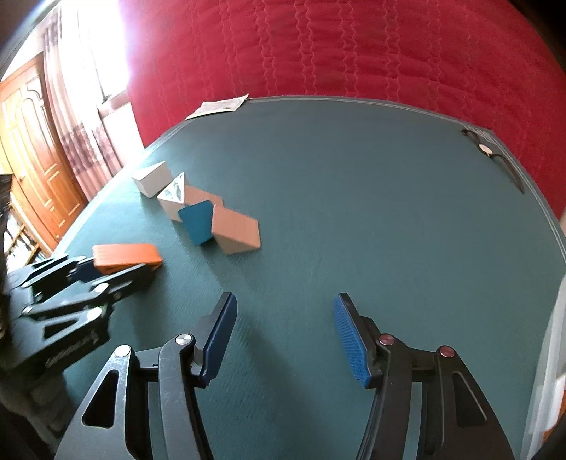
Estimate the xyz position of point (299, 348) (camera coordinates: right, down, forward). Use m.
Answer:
(0.009, 0.061, 0.113)

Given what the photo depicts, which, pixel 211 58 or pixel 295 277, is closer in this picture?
pixel 295 277

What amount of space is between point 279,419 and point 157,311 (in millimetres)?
112

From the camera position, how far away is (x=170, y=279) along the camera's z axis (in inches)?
6.05

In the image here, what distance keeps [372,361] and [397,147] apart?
26.8 cm

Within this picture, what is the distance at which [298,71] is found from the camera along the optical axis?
1.339 feet

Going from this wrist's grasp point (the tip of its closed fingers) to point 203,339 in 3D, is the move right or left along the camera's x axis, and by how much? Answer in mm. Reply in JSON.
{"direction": "left", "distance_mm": 33}

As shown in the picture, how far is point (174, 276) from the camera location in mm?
155

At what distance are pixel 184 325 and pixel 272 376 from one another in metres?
0.068

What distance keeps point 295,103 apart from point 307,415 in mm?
489

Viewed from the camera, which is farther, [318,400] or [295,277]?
[295,277]

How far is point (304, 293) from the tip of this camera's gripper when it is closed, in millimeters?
13

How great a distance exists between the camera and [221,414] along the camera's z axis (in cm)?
9.0

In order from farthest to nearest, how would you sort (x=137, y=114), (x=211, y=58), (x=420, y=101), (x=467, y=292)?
(x=137, y=114), (x=211, y=58), (x=420, y=101), (x=467, y=292)

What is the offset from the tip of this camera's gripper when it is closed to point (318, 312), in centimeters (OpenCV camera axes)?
(2.0, 0.7, -0.3)

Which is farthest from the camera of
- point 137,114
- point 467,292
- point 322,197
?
point 137,114

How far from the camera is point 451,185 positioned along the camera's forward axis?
0.185 metres

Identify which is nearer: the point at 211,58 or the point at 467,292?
the point at 467,292

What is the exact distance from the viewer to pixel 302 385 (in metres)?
0.099

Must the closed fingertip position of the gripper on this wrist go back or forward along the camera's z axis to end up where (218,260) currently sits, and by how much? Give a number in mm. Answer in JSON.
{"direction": "forward", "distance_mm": 31}

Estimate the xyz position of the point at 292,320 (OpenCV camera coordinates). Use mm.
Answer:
(5, 48, 124)

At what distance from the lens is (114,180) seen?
1.002 ft

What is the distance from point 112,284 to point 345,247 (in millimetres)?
168

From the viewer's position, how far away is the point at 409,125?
0.949ft

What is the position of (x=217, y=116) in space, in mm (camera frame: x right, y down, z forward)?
(-148, -274, 413)

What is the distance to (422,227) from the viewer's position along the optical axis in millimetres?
156

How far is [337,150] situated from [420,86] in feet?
1.151
